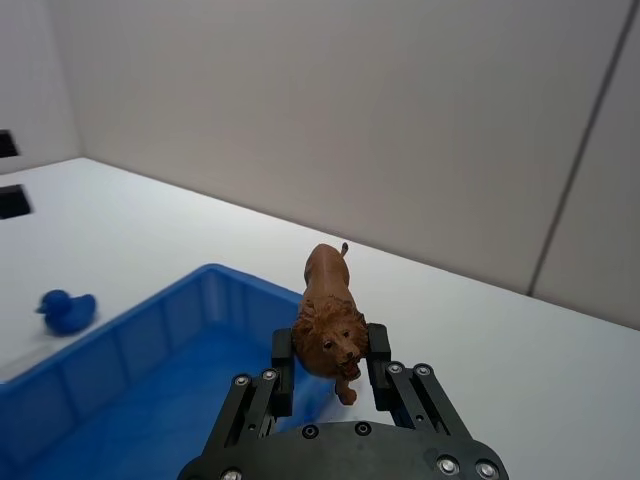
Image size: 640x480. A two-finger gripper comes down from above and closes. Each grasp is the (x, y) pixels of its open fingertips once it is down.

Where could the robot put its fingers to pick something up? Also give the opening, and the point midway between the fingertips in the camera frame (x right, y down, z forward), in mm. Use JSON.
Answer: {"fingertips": [[22, 336], [112, 295]], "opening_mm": 90, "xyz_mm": [-260, 78, 411]}

